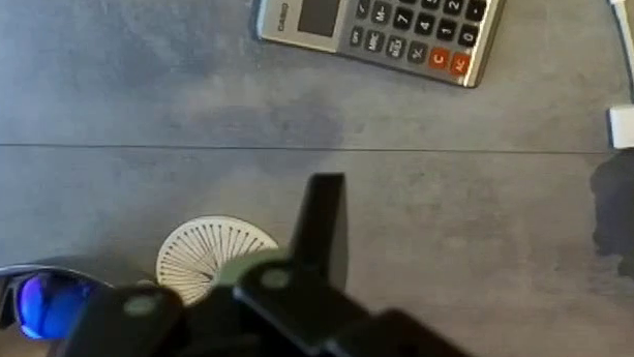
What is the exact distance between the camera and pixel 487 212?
528 millimetres

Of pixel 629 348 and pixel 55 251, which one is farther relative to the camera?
pixel 55 251

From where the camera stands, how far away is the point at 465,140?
508mm

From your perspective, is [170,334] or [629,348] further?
[629,348]

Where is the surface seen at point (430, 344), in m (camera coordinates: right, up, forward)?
(0.014, -0.020, 0.093)

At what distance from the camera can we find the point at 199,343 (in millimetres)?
115

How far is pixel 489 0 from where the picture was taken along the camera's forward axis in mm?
455

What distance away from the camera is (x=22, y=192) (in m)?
0.612

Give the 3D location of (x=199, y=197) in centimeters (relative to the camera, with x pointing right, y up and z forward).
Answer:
(-8.5, -1.3, 57.7)

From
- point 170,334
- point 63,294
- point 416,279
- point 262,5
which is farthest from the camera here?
point 63,294

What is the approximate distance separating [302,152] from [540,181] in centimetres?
16.7

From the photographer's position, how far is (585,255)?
52.5 centimetres

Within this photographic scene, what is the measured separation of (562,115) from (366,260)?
0.181 m

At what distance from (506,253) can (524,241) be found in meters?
0.016

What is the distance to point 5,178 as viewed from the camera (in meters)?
0.609

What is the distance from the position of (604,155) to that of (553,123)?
0.135 feet

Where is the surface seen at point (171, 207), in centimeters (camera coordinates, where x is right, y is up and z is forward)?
(-10.7, -2.1, 58.6)

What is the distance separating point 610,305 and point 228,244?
0.284 metres

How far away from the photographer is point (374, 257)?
1.856ft

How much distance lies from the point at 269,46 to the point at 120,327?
1.374 feet

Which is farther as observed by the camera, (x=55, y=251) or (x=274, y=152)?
(x=55, y=251)

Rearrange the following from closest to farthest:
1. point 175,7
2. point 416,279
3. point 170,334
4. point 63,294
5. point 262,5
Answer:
point 170,334, point 262,5, point 175,7, point 416,279, point 63,294

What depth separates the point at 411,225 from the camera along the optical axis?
0.547 metres
